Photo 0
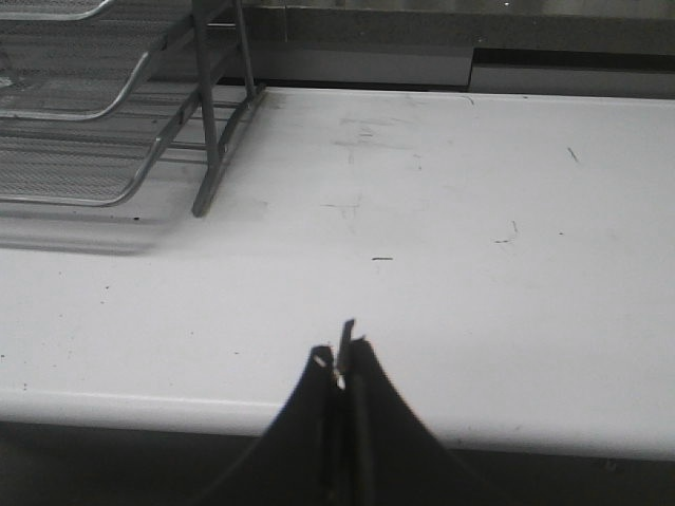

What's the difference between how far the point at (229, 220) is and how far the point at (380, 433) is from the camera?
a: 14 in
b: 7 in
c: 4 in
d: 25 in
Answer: a
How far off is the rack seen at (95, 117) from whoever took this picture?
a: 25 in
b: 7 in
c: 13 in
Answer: c
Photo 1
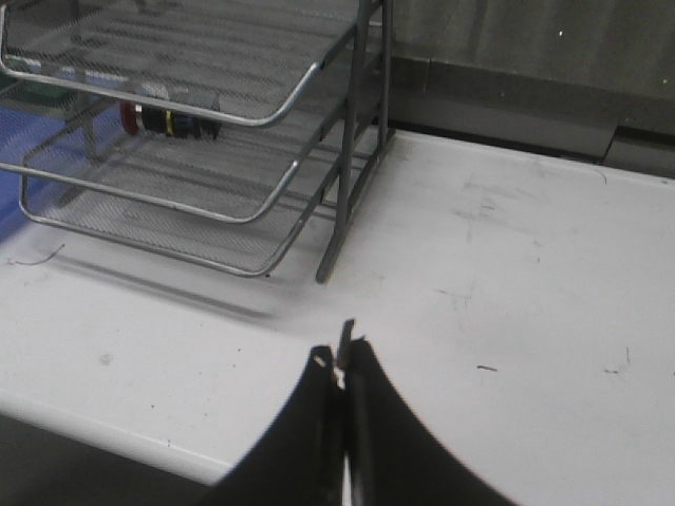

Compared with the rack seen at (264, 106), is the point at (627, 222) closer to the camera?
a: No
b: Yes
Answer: a
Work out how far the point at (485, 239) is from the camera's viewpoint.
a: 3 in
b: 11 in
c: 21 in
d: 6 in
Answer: c
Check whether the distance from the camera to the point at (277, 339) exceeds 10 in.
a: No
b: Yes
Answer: b
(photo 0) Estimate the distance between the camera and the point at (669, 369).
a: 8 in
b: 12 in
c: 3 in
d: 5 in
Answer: b
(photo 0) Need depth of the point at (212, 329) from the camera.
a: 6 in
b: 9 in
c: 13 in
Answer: c
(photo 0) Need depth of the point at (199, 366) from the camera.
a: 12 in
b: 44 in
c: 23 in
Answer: a
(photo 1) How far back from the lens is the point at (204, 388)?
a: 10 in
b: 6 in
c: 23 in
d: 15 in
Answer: d
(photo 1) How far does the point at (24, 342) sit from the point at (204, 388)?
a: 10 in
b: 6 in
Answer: b
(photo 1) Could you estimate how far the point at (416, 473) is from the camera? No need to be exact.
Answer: 3 in
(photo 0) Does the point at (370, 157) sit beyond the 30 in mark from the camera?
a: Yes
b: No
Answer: b
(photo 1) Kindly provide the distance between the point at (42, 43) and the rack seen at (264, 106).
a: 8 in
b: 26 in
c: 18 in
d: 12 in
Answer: a
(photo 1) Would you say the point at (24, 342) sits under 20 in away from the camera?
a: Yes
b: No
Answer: a
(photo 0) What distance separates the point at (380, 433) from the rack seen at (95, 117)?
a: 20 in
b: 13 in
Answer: b
